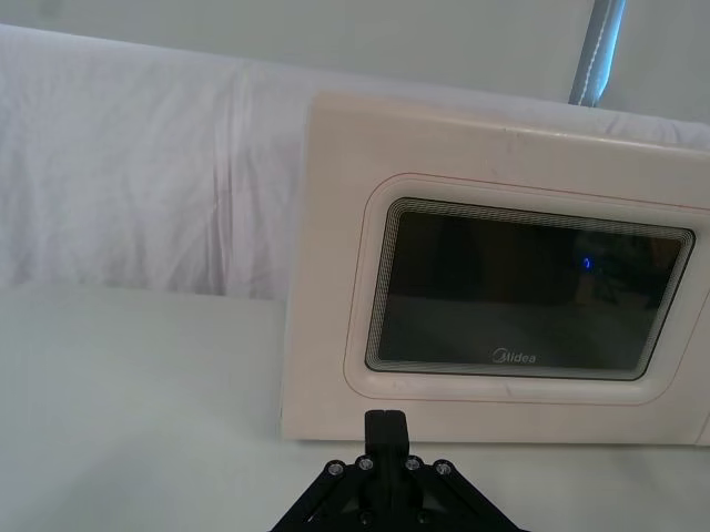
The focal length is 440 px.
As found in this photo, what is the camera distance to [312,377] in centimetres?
29.4

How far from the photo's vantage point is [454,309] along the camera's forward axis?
0.981ft

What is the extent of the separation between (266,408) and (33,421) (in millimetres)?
176

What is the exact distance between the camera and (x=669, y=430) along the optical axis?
36.5 centimetres

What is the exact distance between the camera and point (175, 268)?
0.639m

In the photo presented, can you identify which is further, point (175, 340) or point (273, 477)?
point (175, 340)

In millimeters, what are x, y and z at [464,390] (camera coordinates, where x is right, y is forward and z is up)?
(76, 314, -89)

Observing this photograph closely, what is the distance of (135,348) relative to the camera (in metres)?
0.446

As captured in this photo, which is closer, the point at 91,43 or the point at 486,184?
the point at 486,184

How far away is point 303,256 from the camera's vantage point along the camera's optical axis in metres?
0.263

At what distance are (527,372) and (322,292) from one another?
0.553 feet

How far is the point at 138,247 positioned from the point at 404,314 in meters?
0.483

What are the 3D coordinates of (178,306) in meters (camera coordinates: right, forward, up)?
(-0.224, 0.546, -0.049)

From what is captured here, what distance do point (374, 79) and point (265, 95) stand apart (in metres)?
0.148

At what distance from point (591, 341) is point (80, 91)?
2.121ft

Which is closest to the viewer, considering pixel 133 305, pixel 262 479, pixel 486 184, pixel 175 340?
pixel 486 184

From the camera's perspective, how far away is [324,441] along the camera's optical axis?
1.126 feet

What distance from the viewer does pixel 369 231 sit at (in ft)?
0.873

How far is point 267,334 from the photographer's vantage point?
0.505 meters

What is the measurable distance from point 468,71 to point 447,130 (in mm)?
644

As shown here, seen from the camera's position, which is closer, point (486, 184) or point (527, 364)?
point (486, 184)

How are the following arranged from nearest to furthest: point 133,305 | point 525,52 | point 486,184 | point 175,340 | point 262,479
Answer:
point 486,184, point 262,479, point 175,340, point 133,305, point 525,52

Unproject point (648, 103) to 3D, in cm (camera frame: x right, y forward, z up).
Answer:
(57.7, 86.6, 32.6)
